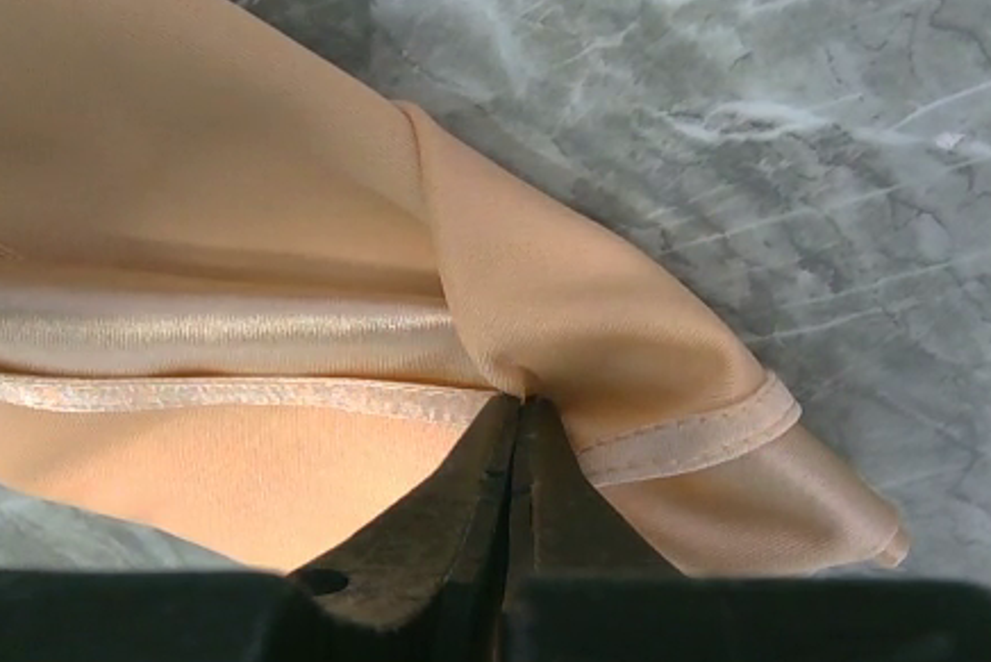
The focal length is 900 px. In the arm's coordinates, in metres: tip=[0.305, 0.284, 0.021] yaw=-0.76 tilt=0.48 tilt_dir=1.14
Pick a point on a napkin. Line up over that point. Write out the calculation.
Napkin: at (151, 110)
Going straight down, the gripper lands at: (530, 393)
Gap right in the picture: about -0.058 m
Gap up in the picture: about 0.050 m
Picture right, in the arm's axes = (cos(yaw), sin(yaw)) = (cos(-0.76), sin(-0.76)) = (0.725, -0.689)
Picture up, in the arm's axes = (-sin(yaw), cos(yaw)) = (0.689, 0.725)
Move = gap right * picture right + gap up * picture up = -0.058 * (0.725, -0.689) + 0.050 * (0.689, 0.725) = (-0.008, 0.076) m
New position = tip + move = (0.305, 0.284) + (-0.008, 0.076) = (0.297, 0.360) m
Length of the move = sqrt((-0.008)^2 + 0.076^2) = 0.076 m
Already lined up (within 0.02 m)? 0.076 >= 0.02, so no
